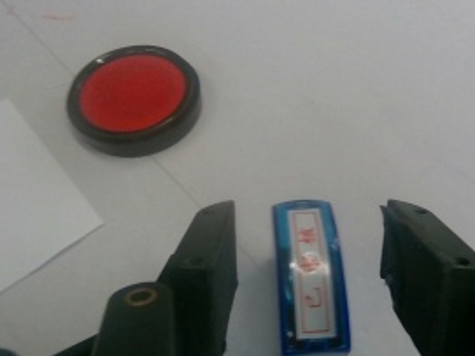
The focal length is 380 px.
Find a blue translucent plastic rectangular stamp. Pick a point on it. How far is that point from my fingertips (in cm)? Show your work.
Where the fingertips would meet: at (306, 232), depth ≈ 11.2 cm
Blue translucent plastic rectangular stamp: at (314, 311), depth ≈ 10.4 cm
Forward = object depth - fingertip depth = 10.4 - 11.2 = -0.8 cm
Right of the fingertips ≈ 0.2 cm
Down from the fingertips ≈ 2.1 cm
Total distance = √(forward² + right² + down²) = √((-0.8)² + 0.2² + 2.1²) = 2.3 cm
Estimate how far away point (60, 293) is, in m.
0.161
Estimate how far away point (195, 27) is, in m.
0.244
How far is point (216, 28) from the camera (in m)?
0.244
